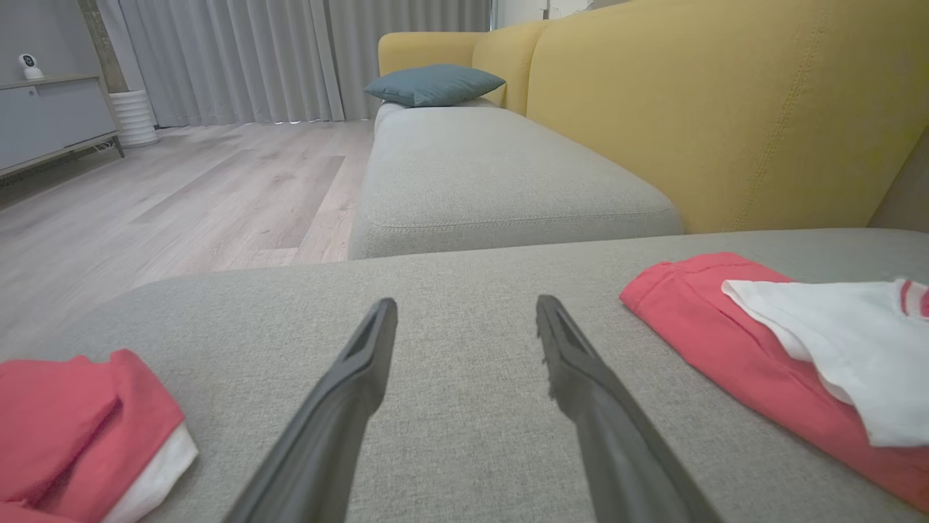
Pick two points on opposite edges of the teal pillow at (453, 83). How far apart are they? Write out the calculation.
Real size ≈ 65.7 cm
Opposite edges: (365, 89), (504, 81)
Size in the image = sqrt((504 - 365)^2 + (89 - 81)^2) = 139 px
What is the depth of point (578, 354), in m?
0.082
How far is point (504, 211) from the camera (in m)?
0.545
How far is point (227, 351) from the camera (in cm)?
24.2
